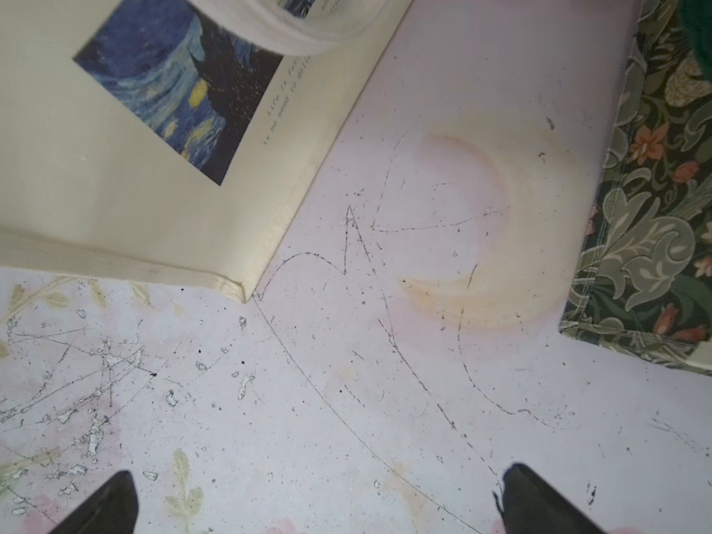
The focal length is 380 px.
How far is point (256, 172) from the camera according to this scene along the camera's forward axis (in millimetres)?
272

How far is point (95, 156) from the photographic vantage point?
0.120m

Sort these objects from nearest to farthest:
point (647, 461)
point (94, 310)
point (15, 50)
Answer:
point (15, 50), point (647, 461), point (94, 310)

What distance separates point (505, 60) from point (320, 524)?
1.168 ft

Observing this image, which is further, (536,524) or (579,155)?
(579,155)

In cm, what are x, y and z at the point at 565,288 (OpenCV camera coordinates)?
(14.6, 1.5, 28.4)

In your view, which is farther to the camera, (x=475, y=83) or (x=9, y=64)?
(x=475, y=83)

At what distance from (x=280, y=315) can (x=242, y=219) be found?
77mm

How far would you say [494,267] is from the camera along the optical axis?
0.288 m

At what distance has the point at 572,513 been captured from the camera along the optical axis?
0.080m

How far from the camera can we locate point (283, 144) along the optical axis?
28.5cm

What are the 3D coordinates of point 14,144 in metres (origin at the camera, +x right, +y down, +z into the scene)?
(-0.093, -0.031, 0.093)

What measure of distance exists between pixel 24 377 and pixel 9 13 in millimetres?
358

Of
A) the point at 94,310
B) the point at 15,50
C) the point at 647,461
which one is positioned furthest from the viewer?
the point at 94,310

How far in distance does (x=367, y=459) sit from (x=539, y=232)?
202mm

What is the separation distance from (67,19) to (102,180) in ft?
0.181

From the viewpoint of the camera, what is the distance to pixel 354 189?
0.298 metres

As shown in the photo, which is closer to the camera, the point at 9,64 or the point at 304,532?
the point at 9,64

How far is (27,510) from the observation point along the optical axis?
30.2cm

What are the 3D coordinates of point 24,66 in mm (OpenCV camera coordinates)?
(-82, -46, 85)

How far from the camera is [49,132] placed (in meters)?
0.100

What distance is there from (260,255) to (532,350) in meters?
0.214

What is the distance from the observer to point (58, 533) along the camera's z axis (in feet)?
0.216
